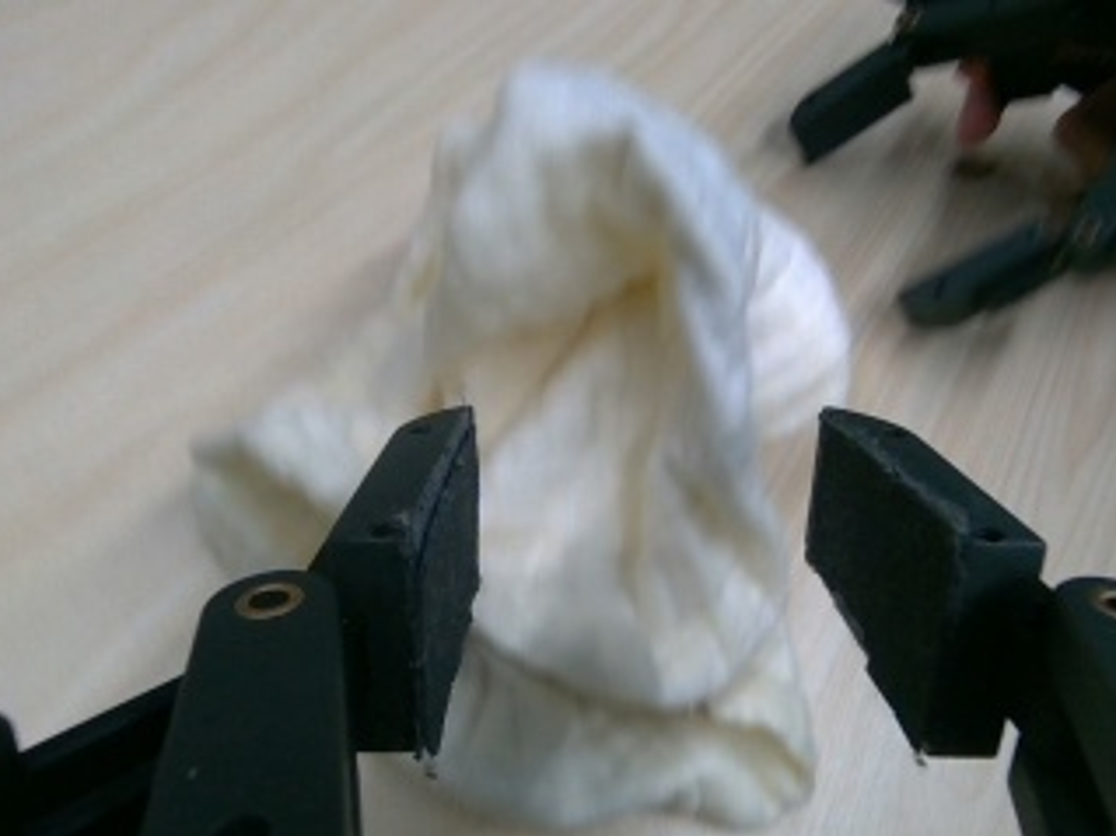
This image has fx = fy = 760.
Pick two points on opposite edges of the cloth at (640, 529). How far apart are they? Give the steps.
True size ≈ 13.7 cm
Opposite edges: (397, 279), (803, 698)
Size in pixels = √((803 - 397)² + (698 - 279)²) = 583 px
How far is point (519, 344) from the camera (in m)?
0.170
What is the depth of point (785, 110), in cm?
28.2
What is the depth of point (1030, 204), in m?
0.281
